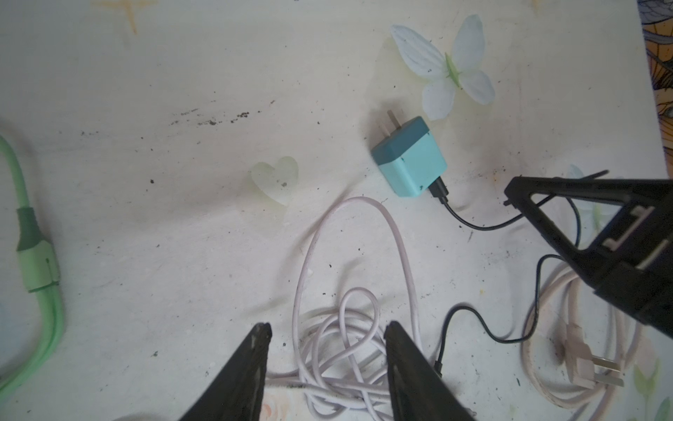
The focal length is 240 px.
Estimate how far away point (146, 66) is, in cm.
15.0
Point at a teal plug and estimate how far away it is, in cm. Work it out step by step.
Pixel: (407, 155)
Edge pixels: (379, 168), (432, 134)
Apparent span = √((432 − 379)² + (168 − 134)²) = 63 px
Actual span ≈ 4.5 cm
Distance from the camera = focal length × actual span / apparent span = 240 × 4.5 / 63 = 17.1 cm
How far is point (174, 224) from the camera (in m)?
0.152
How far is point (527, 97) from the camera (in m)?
0.249
